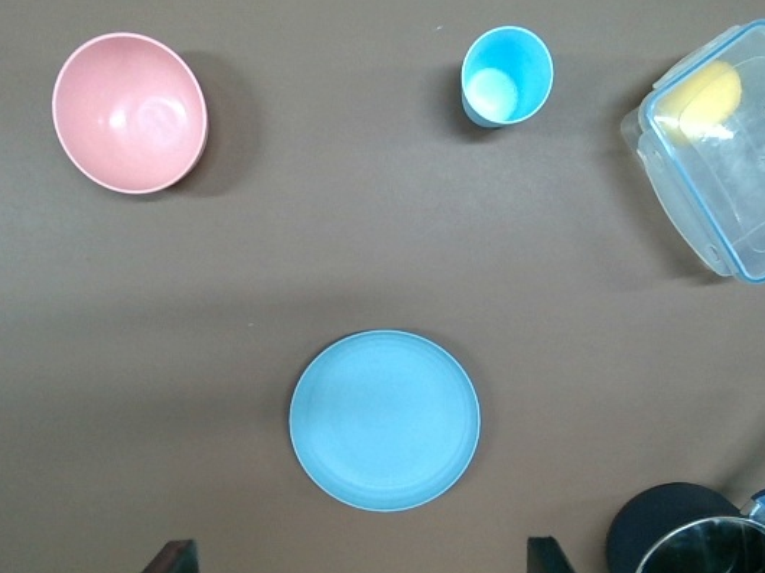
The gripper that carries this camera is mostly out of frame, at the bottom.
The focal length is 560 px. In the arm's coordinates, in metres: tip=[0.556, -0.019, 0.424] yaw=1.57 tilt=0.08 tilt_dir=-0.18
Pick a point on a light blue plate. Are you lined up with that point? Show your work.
Light blue plate: at (384, 412)
Where the gripper would land: (393, 320)
Offset right in the image ≈ -0.011 m
Offset up in the image ≈ -0.100 m
Image right, in the arm's axes = (cos(yaw), sin(yaw)) = (cos(1.57), sin(1.57)) = (0.001, 1.000)
Image up, in the arm's axes = (-sin(yaw), cos(yaw)) = (-1.000, 0.001)
Move = offset right × image right + offset up × image up = -0.011 × (0.001, 1.000) + (-0.100) × (-1.000, 0.001) = (0.100, -0.011) m
Target = tip + move = (0.556, -0.019) + (0.100, -0.011) = (0.656, -0.030) m
Distance to move = √(0.100² + (-0.011)²) = 0.101 m
Lined up (within 0.02 m)? 0.101 ≥ 0.02, so no
